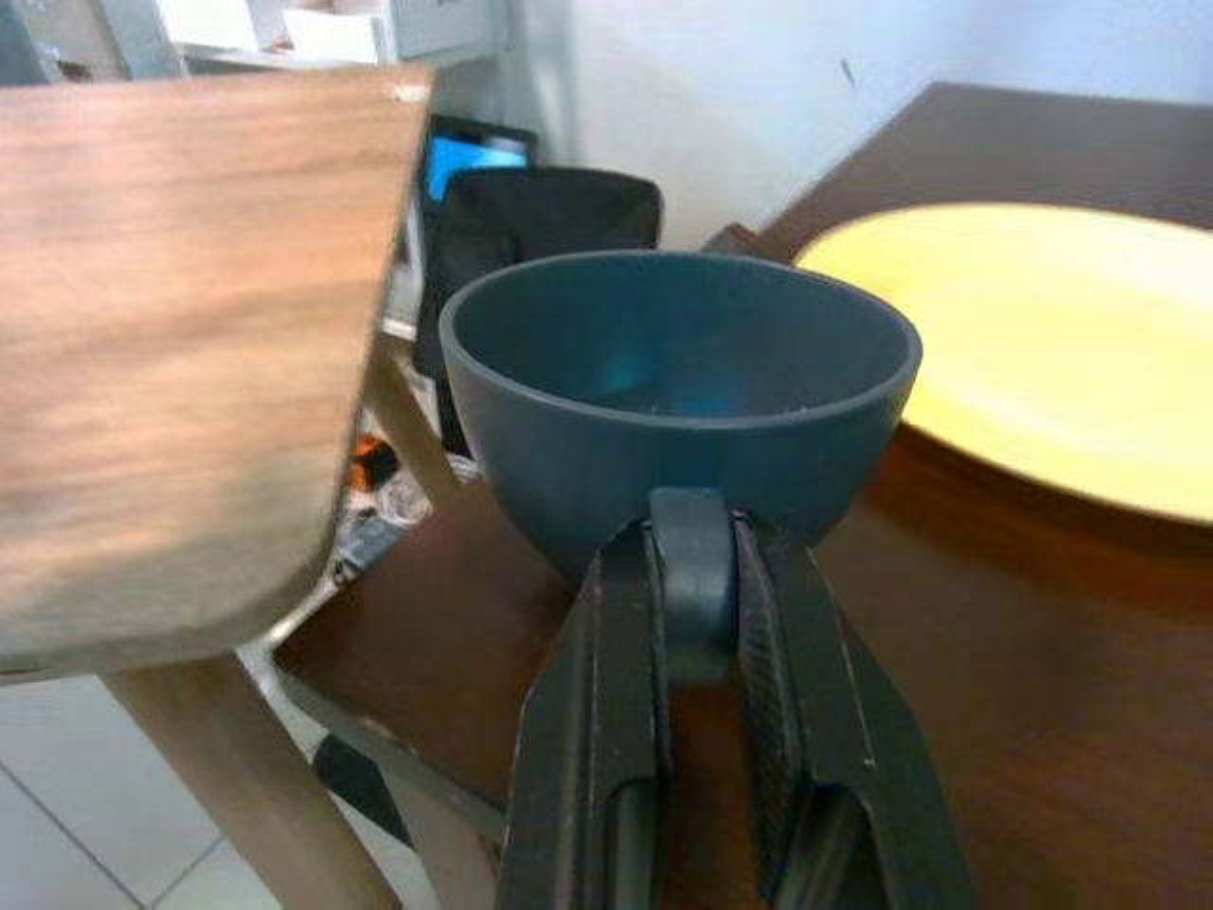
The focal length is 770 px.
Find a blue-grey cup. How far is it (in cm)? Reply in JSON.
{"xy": [616, 378], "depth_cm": 20.9}
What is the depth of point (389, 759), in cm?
17.1
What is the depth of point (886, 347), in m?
0.161
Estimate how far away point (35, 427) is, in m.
0.227
